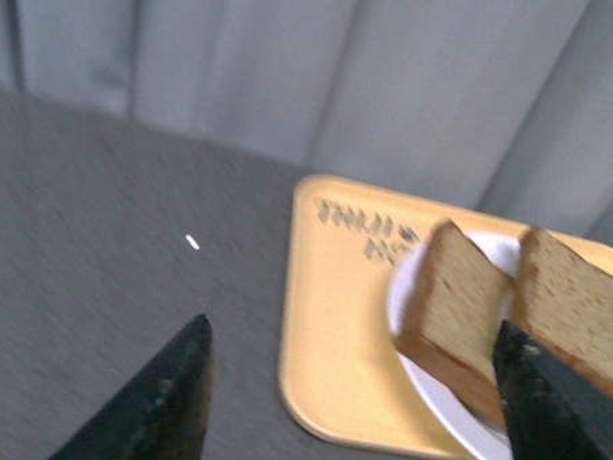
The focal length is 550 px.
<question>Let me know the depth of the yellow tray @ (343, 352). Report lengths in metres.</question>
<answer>approx. 0.349 m</answer>
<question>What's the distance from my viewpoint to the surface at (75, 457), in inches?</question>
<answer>approx. 2.6 in</answer>
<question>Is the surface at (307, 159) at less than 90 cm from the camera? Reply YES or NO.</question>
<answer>YES</answer>
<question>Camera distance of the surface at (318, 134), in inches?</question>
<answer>approx. 18.1 in</answer>
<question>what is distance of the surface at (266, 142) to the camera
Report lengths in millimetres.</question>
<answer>approx. 467 mm</answer>
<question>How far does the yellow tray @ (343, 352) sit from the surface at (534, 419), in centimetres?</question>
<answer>approx. 27.2 cm</answer>
